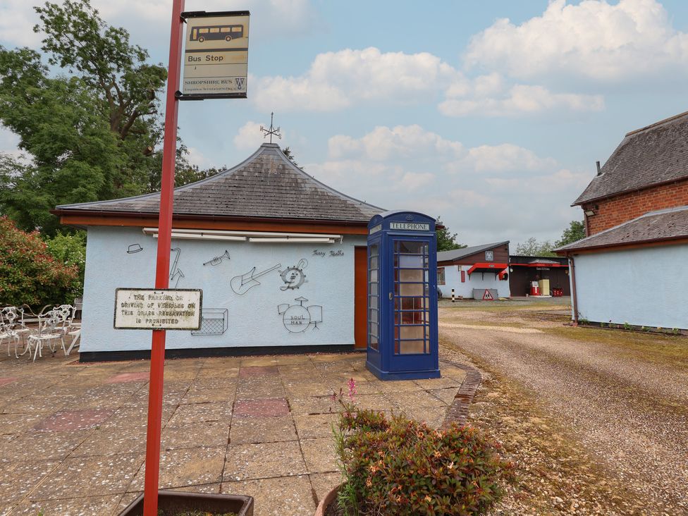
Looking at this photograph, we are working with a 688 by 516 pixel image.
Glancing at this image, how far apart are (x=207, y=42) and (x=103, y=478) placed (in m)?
3.70

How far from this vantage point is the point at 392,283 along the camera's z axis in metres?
6.20

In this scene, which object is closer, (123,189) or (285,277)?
(285,277)

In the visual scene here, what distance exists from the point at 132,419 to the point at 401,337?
13.8 feet

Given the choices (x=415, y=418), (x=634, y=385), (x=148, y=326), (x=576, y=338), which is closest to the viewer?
(x=148, y=326)

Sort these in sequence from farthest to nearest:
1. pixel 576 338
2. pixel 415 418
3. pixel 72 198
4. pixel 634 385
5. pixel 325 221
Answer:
pixel 72 198 > pixel 576 338 > pixel 325 221 > pixel 634 385 > pixel 415 418

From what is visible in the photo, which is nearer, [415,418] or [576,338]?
[415,418]

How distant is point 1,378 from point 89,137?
18.9 m

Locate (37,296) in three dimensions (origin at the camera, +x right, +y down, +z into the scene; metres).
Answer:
(-11.10, 1.39, 12.55)

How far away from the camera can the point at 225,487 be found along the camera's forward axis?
9.45ft

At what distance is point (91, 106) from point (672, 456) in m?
28.5

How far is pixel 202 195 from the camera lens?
8430 millimetres

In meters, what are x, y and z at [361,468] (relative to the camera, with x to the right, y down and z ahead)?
(0.10, 1.27, 2.09)

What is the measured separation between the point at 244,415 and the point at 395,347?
2.88 m

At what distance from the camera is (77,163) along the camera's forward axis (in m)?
19.2

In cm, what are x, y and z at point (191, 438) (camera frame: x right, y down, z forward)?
(-168, 199, 382)

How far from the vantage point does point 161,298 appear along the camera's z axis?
217 cm

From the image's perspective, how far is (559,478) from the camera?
10.1 feet

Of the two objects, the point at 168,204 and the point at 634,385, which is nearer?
the point at 168,204

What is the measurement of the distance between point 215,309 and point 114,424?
3.88m

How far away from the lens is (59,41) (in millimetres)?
23766

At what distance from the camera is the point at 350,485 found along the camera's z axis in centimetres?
214

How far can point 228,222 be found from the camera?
800 cm
